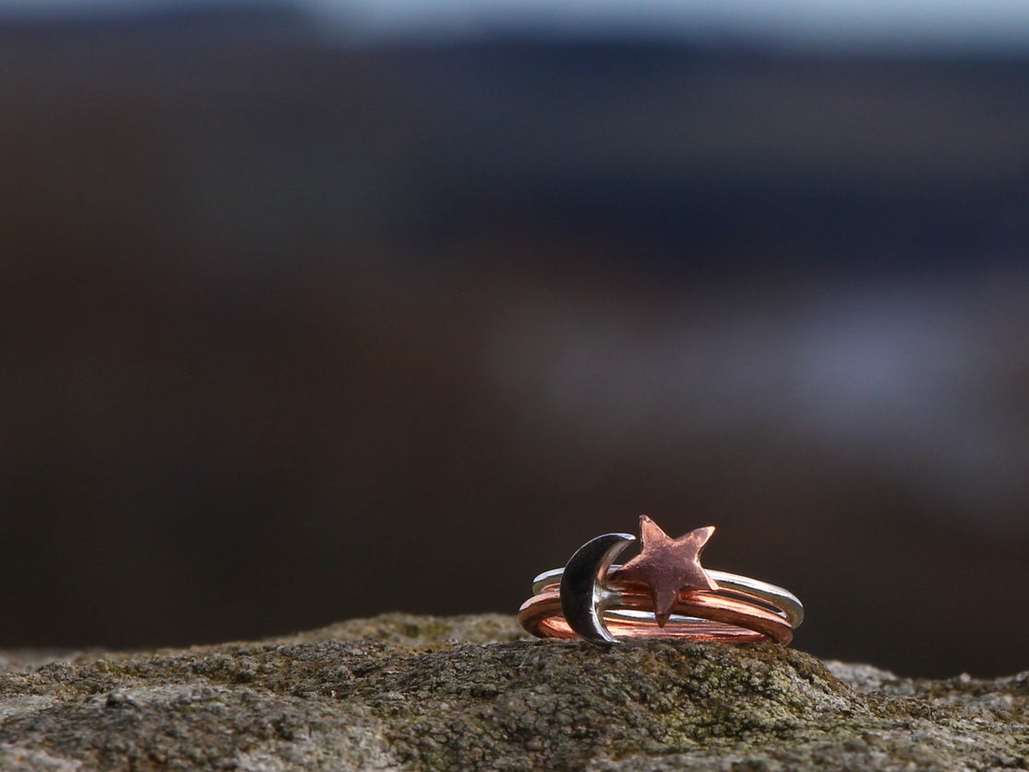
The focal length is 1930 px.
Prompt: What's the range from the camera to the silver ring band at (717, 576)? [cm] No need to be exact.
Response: 14 centimetres.

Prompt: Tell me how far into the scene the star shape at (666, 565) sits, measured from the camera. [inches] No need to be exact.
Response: 5 inches.

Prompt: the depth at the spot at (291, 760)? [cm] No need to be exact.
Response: 11 centimetres.

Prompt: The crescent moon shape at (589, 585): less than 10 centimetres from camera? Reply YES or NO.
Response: NO.

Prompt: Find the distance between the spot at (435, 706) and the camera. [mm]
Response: 122 millimetres.

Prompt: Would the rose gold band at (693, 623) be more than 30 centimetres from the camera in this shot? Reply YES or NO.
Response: NO.

